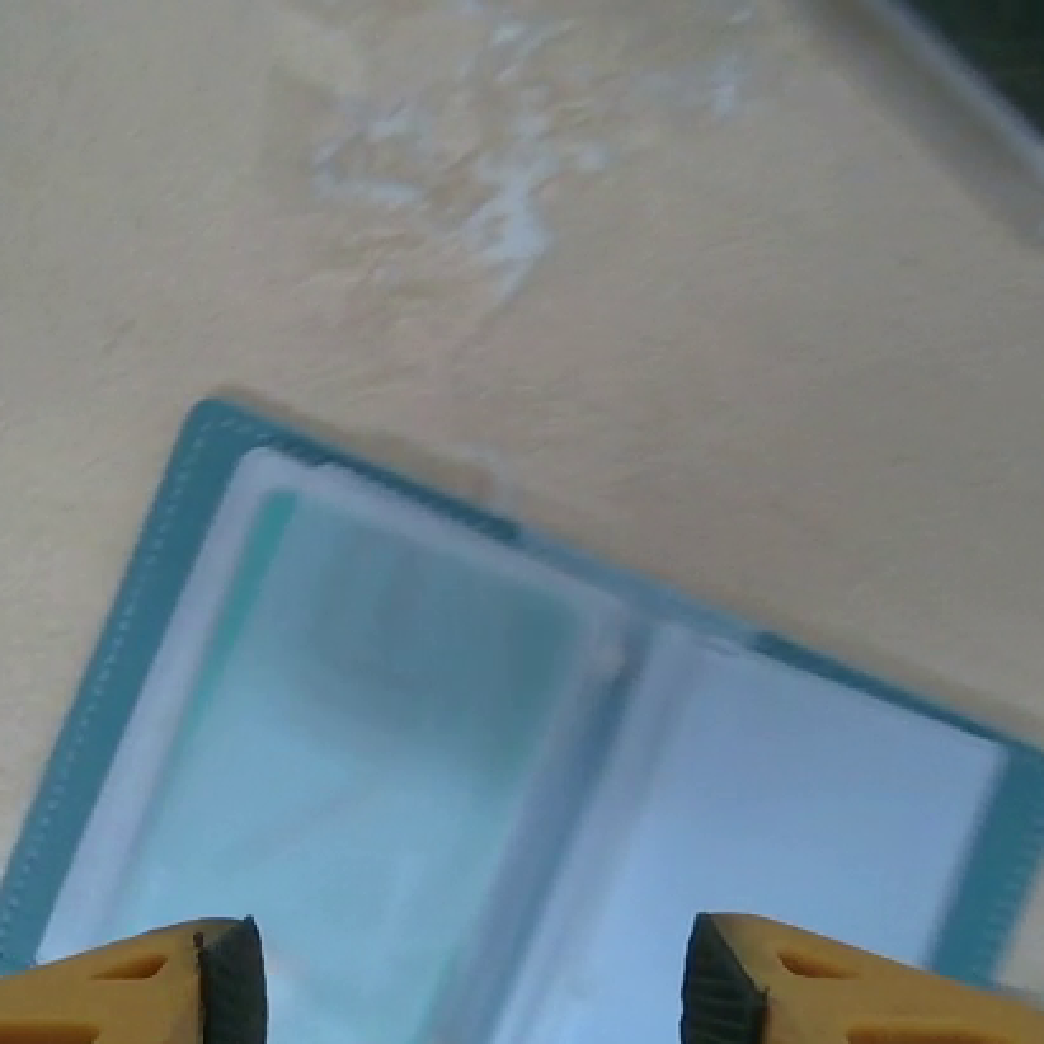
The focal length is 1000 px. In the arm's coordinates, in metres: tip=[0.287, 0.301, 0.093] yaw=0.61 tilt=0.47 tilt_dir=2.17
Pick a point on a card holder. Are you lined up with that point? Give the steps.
Card holder: pixel (524, 814)
Spot straight below the gripper: (474, 816)
Gap right in the image ≈ 0.008 m
Gap up in the image ≈ 0.001 m
Image right, in the arm's axes = (cos(yaw), sin(yaw)) = (cos(0.61), sin(0.61)) = (0.820, 0.573)
Image up, in the arm's axes = (-sin(yaw), cos(yaw)) = (-0.573, 0.820)
Move = gap right × image right + gap up × image up = 0.008 × (0.820, 0.573) + 0.001 × (-0.573, 0.820) = (0.006, 0.005) m
Target = tip + move = (0.287, 0.301) + (0.006, 0.005) = (0.293, 0.306) m
Length of the move = √(0.006² + 0.005²) = 0.008 m
Lined up (within 0.02 m)? 0.008 < 0.02, so yes
